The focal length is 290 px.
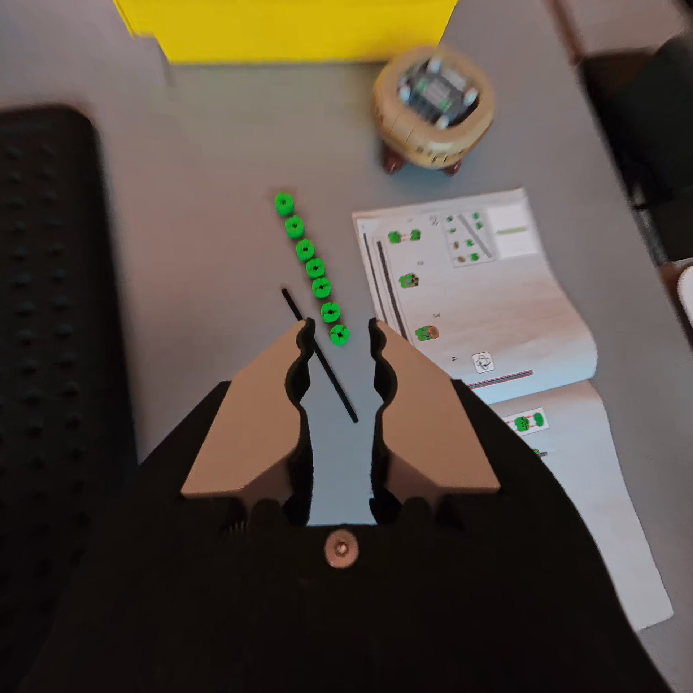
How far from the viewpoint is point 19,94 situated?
0.257 m

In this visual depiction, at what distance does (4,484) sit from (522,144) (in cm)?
51.6

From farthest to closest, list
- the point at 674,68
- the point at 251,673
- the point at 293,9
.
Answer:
the point at 674,68 → the point at 293,9 → the point at 251,673

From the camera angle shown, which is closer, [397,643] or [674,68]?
[397,643]

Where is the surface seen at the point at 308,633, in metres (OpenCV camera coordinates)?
(-0.005, 0.041, 0.041)

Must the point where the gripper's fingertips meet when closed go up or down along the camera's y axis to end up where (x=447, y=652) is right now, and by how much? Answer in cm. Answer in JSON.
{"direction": "down", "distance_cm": 5.5}

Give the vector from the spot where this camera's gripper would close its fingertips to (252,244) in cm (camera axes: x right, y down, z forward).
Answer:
(-8.2, -7.7, 10.3)

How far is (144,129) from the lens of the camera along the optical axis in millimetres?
264

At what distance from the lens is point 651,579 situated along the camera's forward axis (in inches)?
9.33

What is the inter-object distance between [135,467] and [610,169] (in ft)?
1.711

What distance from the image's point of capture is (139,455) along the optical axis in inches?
8.59

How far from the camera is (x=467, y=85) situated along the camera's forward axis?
246 millimetres

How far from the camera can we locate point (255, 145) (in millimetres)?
273

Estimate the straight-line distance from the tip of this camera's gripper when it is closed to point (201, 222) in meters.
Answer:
0.188

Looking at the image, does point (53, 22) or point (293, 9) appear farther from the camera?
point (53, 22)

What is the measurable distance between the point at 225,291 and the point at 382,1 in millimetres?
285

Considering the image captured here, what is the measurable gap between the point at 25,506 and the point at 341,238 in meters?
0.297

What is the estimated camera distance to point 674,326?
0.924 ft

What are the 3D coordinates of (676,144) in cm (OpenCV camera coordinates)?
(32.6, -19.9, 28.7)

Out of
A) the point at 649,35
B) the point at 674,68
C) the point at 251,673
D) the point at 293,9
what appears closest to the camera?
the point at 251,673

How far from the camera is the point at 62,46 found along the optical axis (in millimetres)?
269

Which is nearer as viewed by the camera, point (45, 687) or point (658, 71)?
point (45, 687)

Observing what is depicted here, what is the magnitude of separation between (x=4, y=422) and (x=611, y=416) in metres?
0.471

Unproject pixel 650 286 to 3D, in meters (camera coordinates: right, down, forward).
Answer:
(0.301, -0.059, 0.287)

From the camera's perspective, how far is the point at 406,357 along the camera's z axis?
0.342 ft

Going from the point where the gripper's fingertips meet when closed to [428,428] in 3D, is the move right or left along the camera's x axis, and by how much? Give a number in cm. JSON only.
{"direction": "right", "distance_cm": 2.4}

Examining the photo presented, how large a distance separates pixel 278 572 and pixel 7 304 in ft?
0.949
